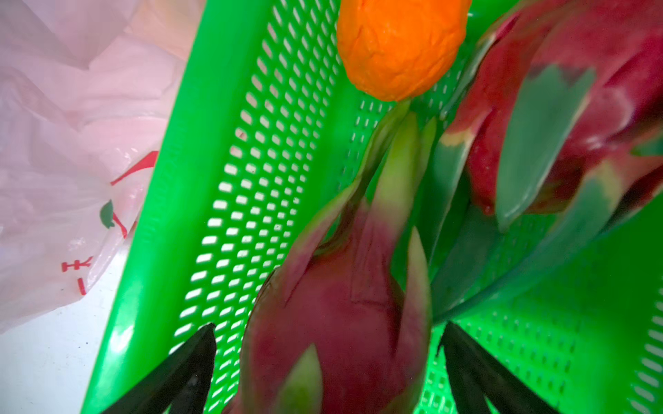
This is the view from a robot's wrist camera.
Question: How much up or down, in tool terms, separates the jaws' aim from the small round orange citrus ball? (Unit: metres) Positive means down.
Answer: -0.103

Question: How big is the gap between the gripper tips and the dragon fruit @ (x=335, y=342)? (Unit: metres)
Answer: 0.017

Question: Right or left: which way to slide the gripper toward the small round orange citrus ball?
Answer: right

Question: Robot, how far forward along the gripper's axis is the small round orange citrus ball from your fingertips? (Unit: metres)
Answer: 0.069

